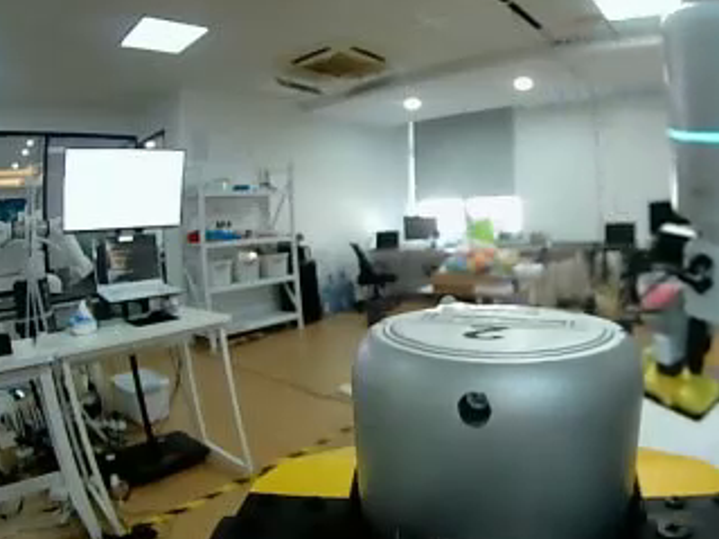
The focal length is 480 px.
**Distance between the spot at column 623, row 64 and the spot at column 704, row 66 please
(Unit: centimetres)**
432 cm

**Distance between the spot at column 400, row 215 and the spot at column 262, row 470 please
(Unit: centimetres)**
451 cm

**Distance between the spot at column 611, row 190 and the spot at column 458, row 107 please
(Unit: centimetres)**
204 cm

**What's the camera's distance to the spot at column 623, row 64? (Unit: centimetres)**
361 cm

